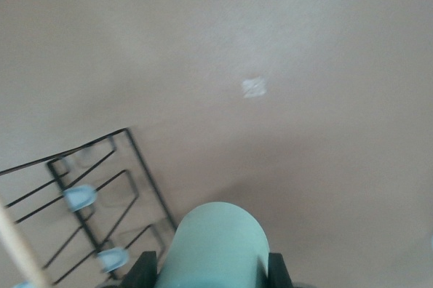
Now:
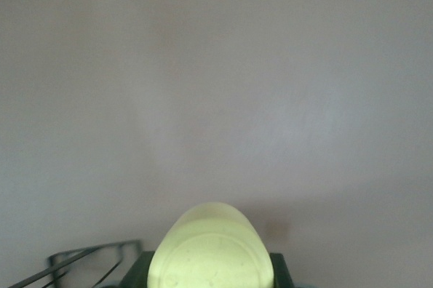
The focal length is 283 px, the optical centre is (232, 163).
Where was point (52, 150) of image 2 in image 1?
[13, 57]
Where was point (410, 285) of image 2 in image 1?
[381, 113]
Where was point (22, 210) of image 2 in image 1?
[6, 125]
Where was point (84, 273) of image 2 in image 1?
[84, 170]
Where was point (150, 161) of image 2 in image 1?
[116, 45]
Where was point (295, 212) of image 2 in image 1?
[268, 66]
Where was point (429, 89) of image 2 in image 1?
out of view
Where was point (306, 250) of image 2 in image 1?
[285, 101]
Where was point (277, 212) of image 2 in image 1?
[251, 70]
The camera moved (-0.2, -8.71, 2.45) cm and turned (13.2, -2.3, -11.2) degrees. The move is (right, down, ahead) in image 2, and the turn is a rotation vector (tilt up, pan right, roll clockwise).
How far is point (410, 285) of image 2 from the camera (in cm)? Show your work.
Match in image 1: (381, 113)
Lens distortion: small
With the camera's turn undone = (381, 113) rotated by (-13.2, 2.3, 11.2) degrees = (396, 209)
Disparity in y = 209 - 285 = -76 px
Pixels from centre = 209 - 163 = 46 px
Depth = (focal length · move down - pixels from centre · move ahead) / disparity = (283 · (-8.71) - 46 · 2.45) / (-76) = (-2464.93 - 112.7) / (-76) = -2577.63 / (-76) = 33.9 cm
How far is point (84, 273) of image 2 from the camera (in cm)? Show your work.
Match in image 1: (84, 170)
Lens distortion: small
With the camera's turn undone = (84, 170) rotated by (-13.2, 2.3, 11.2) degrees = (90, 207)
Disparity in y = 207 - 273 = -66 px
Pixels from centre = 207 - 163 = 44 px
Depth = (focal length · move down - pixels from centre · move ahead) / disparity = (283 · (-8.71) - 44 · 2.45) / (-66) = (-2464.93 - 107.8) / (-66) = -2572.73 / (-66) = 39.0 cm
